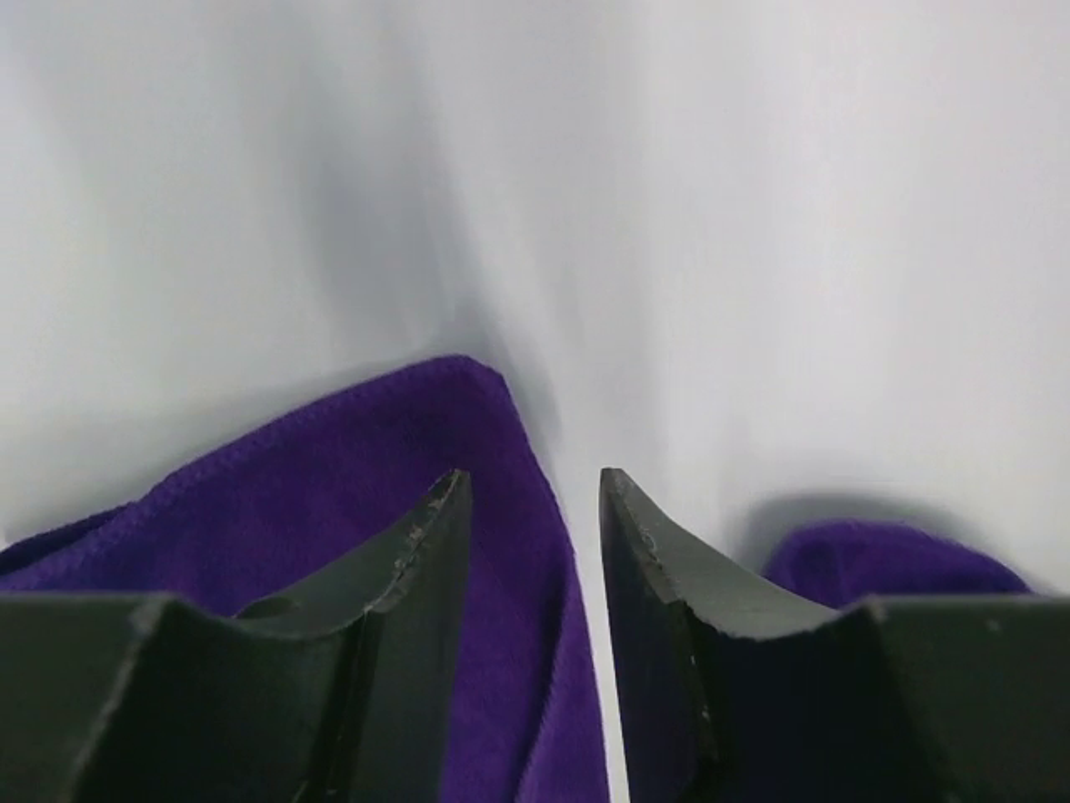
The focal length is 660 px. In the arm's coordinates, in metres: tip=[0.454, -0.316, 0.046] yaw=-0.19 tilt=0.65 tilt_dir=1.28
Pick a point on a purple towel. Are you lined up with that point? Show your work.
Purple towel: pixel (830, 561)
Going straight down, the gripper lands at: (527, 454)
Gap right in the picture ≈ 0.085 m
Gap up in the picture ≈ -0.034 m
Picture right, in the arm's axes = (cos(yaw), sin(yaw)) = (cos(-0.19), sin(-0.19)) = (0.982, -0.189)
Picture up, in the arm's axes = (-sin(yaw), cos(yaw)) = (0.189, 0.982)
Move = gap right · picture right + gap up · picture up = 0.085 · (0.982, -0.189) + (-0.034) · (0.189, 0.982) = (0.077, -0.049) m
Target = tip + move = (0.454, -0.316) + (0.077, -0.049) = (0.531, -0.365) m
Distance to move = √(0.077² + (-0.049)²) = 0.091 m
Lined up (within 0.02 m)? 0.091 ≥ 0.02, so no
